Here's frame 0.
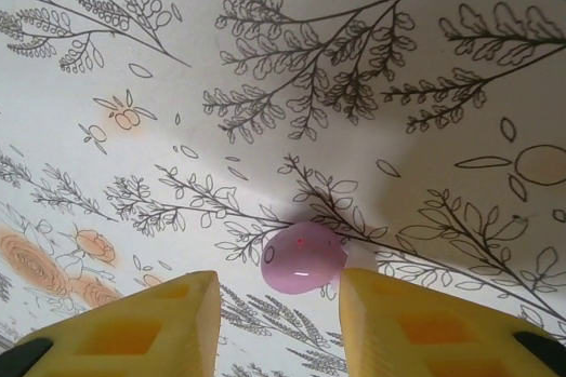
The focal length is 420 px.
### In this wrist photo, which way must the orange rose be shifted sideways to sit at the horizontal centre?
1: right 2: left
1

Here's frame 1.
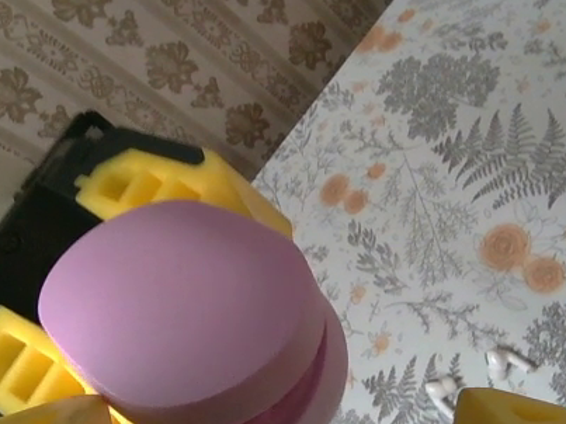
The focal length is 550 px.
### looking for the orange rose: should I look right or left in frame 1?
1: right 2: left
1

